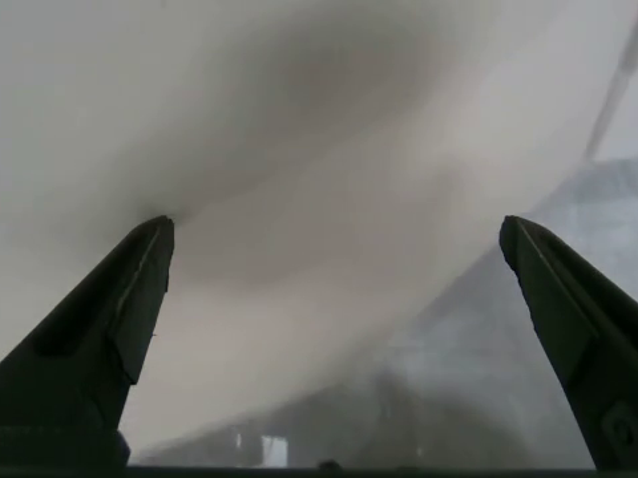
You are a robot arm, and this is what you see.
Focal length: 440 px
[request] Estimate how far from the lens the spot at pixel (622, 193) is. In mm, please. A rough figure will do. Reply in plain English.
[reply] From the lens, the spot at pixel (622, 193) is about 566 millimeters away.
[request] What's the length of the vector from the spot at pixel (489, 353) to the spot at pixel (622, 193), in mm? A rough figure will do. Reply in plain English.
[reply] The distance of the spot at pixel (489, 353) from the spot at pixel (622, 193) is about 269 millimeters.
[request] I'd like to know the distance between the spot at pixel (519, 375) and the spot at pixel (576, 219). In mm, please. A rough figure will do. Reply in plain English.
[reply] The estimated distance from the spot at pixel (576, 219) to the spot at pixel (519, 375) is 218 millimeters.
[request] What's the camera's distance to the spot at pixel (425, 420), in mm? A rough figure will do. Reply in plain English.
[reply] Along the camera's viewing axis, the spot at pixel (425, 420) is 614 millimeters out.
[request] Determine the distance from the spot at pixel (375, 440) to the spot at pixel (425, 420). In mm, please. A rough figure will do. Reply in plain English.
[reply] The segment joining the spot at pixel (375, 440) and the spot at pixel (425, 420) has a length of 83 millimeters.
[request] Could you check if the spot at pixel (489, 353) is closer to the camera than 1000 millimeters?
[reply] yep
